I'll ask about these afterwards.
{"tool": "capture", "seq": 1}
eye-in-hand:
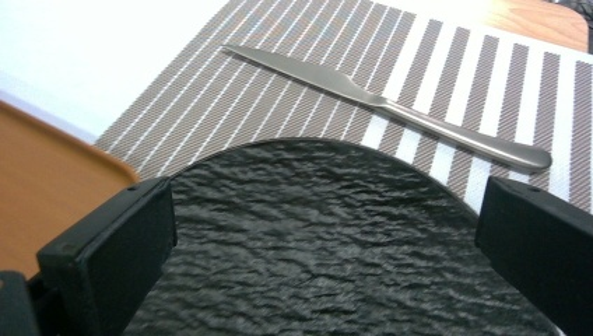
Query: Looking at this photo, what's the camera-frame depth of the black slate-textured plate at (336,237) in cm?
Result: 15.1 centimetres
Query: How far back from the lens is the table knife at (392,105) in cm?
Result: 20.3 centimetres
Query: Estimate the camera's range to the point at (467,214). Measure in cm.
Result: 14.7 centimetres
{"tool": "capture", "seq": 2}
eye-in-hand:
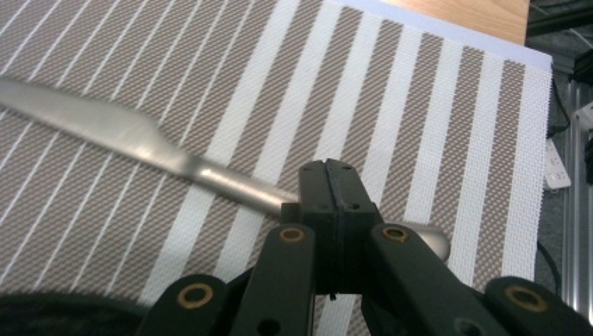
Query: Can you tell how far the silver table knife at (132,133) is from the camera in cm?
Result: 13.0 centimetres
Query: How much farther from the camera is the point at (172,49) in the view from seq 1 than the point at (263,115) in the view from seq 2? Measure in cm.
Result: 9.2 centimetres
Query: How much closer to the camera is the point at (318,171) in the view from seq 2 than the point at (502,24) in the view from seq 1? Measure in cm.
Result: 15.9 centimetres
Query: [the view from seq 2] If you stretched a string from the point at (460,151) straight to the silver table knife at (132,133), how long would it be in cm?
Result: 14.9 centimetres
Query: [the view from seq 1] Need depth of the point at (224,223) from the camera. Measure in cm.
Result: 15.1 centimetres
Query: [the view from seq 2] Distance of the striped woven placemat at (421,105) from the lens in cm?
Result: 14.8 centimetres
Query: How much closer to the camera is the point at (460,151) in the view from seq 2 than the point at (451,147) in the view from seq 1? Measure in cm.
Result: 5.1 centimetres
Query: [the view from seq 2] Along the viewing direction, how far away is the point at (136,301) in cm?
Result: 11.4 centimetres
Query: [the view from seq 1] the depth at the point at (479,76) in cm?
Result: 22.3 centimetres
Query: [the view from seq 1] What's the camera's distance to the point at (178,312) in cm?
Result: 13.2 centimetres
